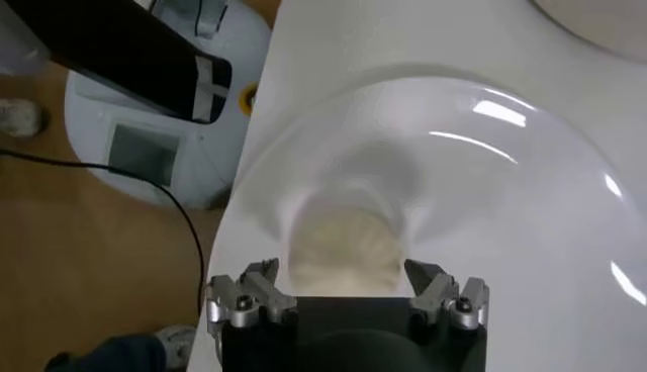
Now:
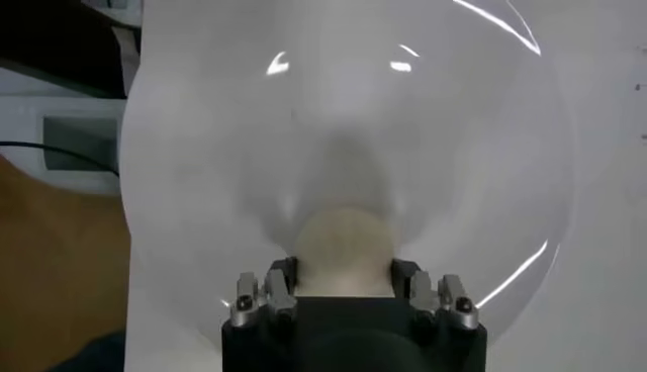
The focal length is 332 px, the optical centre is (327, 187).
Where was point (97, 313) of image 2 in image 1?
[116, 309]
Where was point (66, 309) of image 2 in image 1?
[89, 298]
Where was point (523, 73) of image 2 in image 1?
[616, 244]
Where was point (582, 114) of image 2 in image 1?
out of view
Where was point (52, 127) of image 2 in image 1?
[121, 134]
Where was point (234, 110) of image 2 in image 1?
hidden
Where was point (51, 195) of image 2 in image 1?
[102, 188]
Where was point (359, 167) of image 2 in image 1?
hidden
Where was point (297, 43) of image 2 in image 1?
[393, 169]
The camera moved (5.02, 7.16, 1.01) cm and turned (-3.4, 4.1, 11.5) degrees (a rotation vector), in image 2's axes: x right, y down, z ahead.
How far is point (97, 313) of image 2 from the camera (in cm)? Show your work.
Match in image 1: (116, 309)
Lens distortion: small
With the camera's turn undone = (116, 309) rotated by (3.4, -4.1, -11.5) degrees = (115, 335)
Parallax in y = 335 − 313 = 22 px
Pixels from centre = 335 − 187 = 148 px
Depth = (focal length × move down − pixels from centre × move ahead) / parallax = (332 × 7.16 − 148 × 1.01) / 22 = (2377.12 − 149.48) / 22 = 2227.64 / 22 = 101.3 cm
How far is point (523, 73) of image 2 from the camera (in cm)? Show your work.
Match in image 1: (616, 244)
Lens distortion: small
With the camera's turn undone = (616, 244) rotated by (3.4, -4.1, -11.5) degrees = (579, 169)
Parallax in y = 169 − 73 = 96 px
Pixels from centre = 169 − 187 = -18 px
Depth = (focal length × move down − pixels from centre × move ahead) / parallax = (332 × 7.16 − (-18) × 1.01) / 96 = (2377.12 − (-18.18)) / 96 = 2395.3 / 96 = 25.0 cm
